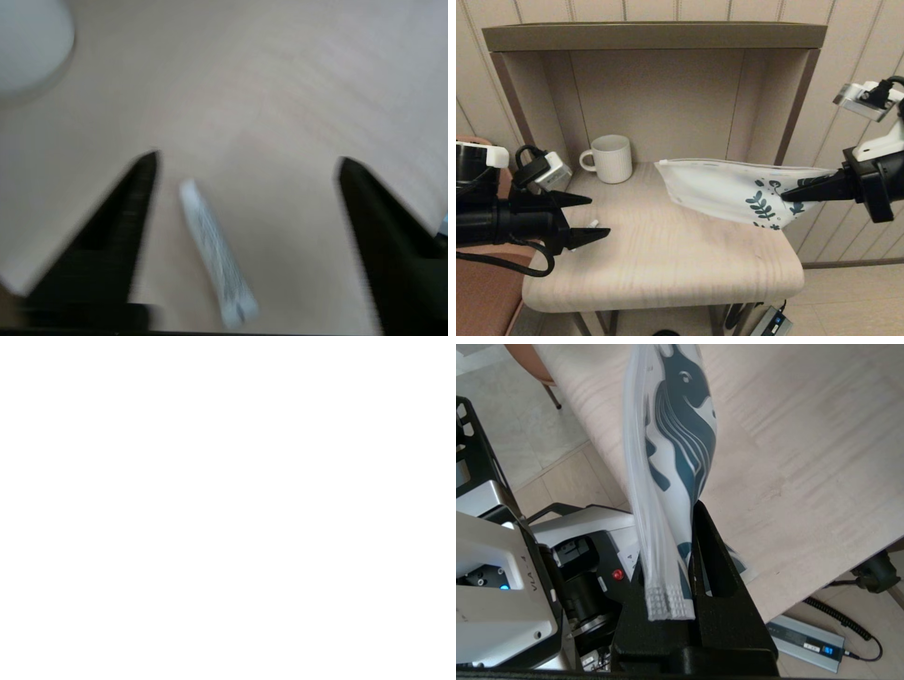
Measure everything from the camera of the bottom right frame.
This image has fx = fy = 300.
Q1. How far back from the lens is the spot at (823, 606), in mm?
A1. 936

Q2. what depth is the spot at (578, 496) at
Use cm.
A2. 114.9

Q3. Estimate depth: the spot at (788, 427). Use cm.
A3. 29.1

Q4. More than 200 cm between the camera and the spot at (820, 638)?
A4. No.

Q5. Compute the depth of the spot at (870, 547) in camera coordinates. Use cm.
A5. 25.6

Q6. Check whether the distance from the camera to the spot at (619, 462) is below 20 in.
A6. Yes.

